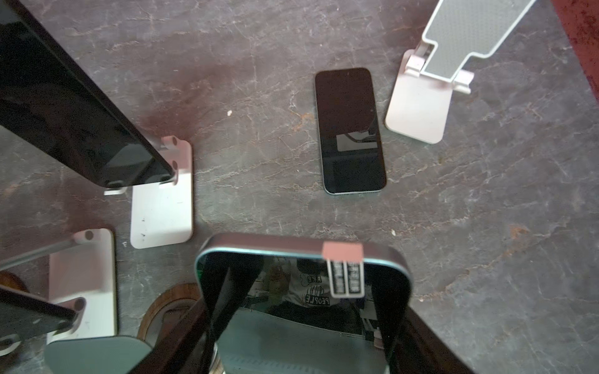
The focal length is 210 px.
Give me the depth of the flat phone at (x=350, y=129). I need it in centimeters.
approx. 24.4 cm

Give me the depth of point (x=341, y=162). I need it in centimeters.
approx. 23.7 cm

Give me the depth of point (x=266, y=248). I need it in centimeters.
approx. 6.8 cm

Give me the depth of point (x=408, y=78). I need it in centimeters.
approx. 25.8 cm

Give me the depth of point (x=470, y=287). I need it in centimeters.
approx. 21.1 cm

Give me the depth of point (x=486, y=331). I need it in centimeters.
approx. 20.2 cm

